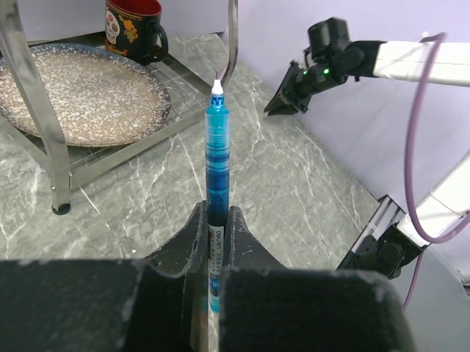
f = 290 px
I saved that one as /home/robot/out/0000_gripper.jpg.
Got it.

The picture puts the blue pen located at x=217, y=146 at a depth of 11.0 cm.
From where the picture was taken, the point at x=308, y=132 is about 80.9 cm away.
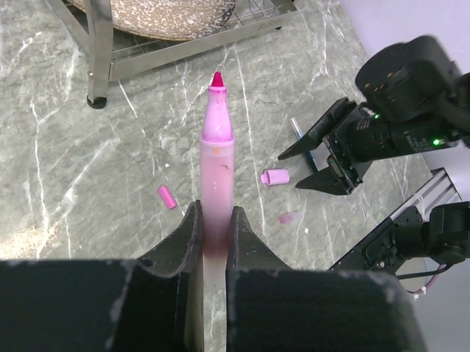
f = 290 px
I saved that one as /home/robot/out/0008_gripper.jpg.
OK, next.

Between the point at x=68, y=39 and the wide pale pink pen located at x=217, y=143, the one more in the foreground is the wide pale pink pen located at x=217, y=143.
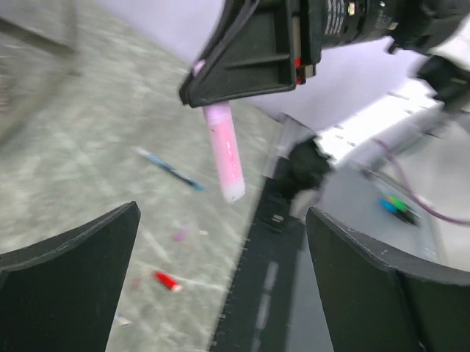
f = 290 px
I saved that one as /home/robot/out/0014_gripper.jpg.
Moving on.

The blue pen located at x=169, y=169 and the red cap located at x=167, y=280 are 20.4 cm apart.
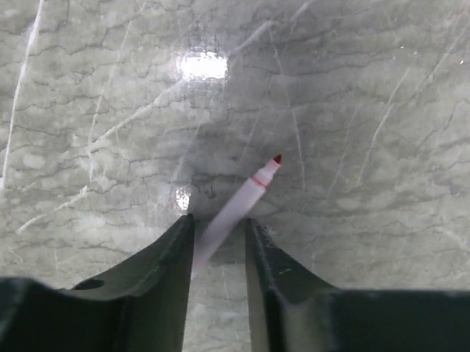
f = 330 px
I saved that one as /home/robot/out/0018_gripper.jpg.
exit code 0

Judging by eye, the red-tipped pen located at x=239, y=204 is 14.9 cm from the camera.
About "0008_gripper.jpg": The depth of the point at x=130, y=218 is 35.1 cm.
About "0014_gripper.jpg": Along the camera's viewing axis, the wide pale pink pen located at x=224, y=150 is 23.8 cm out.
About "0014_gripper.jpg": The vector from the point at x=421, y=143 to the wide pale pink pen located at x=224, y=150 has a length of 70.4 cm.
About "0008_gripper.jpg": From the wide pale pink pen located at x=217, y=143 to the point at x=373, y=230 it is 51.9 cm.
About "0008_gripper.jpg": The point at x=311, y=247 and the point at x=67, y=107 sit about 40.1 cm from each other.
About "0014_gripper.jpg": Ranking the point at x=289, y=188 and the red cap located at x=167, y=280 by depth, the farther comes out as the point at x=289, y=188.
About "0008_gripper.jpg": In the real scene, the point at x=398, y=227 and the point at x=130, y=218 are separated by 47.9 cm, point to point.
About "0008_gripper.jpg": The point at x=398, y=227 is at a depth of 54.1 cm.
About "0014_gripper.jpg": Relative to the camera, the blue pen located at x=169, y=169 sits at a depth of 53.0 cm.
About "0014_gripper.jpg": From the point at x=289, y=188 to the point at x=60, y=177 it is 41.1 cm.
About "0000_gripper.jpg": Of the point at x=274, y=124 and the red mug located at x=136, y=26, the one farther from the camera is the point at x=274, y=124.
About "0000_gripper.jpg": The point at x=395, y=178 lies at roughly 76.9 cm from the camera.
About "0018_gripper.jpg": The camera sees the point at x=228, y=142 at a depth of 14.2 cm.
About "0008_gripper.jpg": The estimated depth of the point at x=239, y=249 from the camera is 8.7 cm.
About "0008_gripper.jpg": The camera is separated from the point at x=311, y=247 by 46.2 cm.
